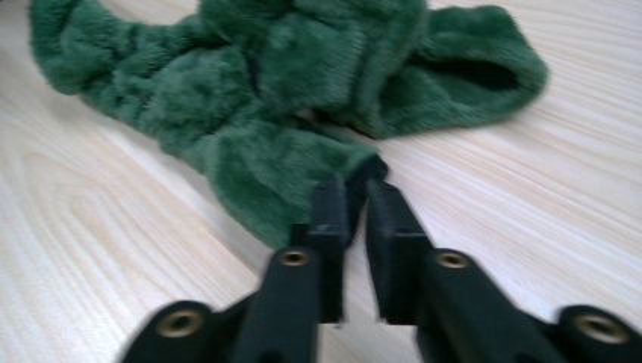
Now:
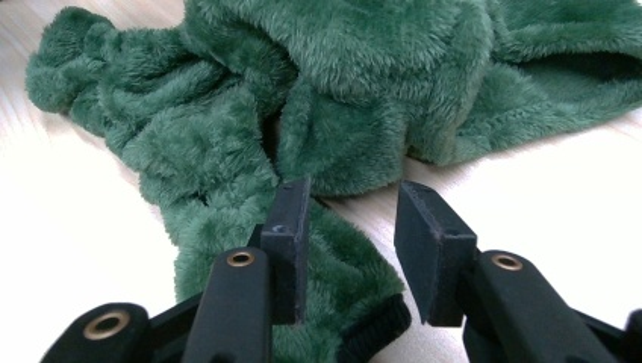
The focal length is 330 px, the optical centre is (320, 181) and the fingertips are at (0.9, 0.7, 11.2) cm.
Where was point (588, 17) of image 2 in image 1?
[480, 33]
